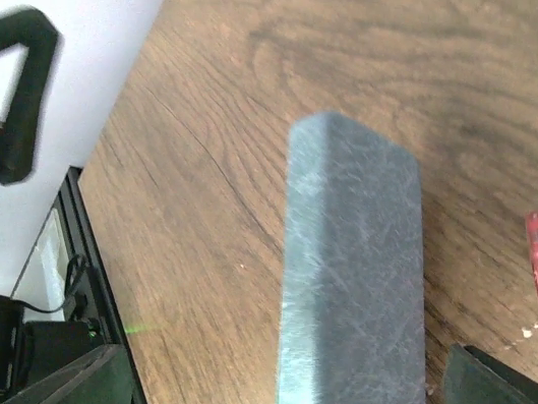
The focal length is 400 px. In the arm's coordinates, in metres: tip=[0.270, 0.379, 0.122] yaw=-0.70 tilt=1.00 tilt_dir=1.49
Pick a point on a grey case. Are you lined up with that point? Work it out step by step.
Grey case: at (351, 357)
Where the gripper would land if lowered vertically: (418, 365)
Gap right in the picture ~ -0.007 m
Gap up in the picture ~ 0.002 m
Picture right, in the arm's axes = (cos(yaw), sin(yaw)) = (cos(-0.70), sin(-0.70)) = (0.765, -0.644)
Picture up, in the arm's axes = (-sin(yaw), cos(yaw)) = (0.644, 0.765)
Move = gap right * picture right + gap up * picture up = -0.007 * (0.765, -0.644) + 0.002 * (0.644, 0.765) = (-0.004, 0.006) m
New position = tip + move = (0.270, 0.379) + (-0.004, 0.006) = (0.266, 0.385) m
Length of the move = sqrt((-0.004)**2 + 0.006**2) = 0.007 m
Lined up (within 0.02 m)? 0.007 < 0.02, so yes
